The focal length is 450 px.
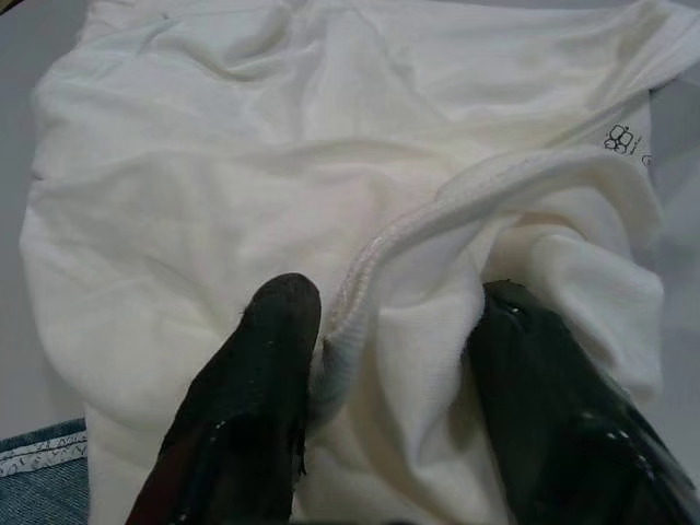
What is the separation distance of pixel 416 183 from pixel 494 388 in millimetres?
76

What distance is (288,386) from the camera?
0.216 ft

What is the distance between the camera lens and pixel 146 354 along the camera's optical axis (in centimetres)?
12.9

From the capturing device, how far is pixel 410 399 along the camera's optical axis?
0.073 m

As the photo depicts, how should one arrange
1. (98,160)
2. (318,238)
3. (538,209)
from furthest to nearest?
(98,160) → (318,238) → (538,209)

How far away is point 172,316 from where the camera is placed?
0.438 ft

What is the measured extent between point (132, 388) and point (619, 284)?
0.127 m

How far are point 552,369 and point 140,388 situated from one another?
0.363ft

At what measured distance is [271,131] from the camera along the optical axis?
17.7 centimetres

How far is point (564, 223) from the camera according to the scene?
9.8 centimetres

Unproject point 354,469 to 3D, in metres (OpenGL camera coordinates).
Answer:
(0.001, -0.038, -0.082)

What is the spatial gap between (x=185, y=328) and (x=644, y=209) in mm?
131

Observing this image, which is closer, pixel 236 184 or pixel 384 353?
pixel 384 353

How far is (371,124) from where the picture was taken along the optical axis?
0.165 metres

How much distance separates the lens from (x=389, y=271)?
0.081m

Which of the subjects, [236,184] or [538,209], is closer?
[538,209]

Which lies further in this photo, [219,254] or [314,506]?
[219,254]

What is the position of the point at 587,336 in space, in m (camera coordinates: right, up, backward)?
(0.045, -0.014, -0.084)

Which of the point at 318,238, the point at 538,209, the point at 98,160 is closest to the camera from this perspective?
the point at 538,209

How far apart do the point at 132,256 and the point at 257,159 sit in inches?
2.09

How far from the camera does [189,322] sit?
0.432ft

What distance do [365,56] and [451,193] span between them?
0.130 metres

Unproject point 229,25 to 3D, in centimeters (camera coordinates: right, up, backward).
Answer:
(-6.1, 11.8, -21.8)
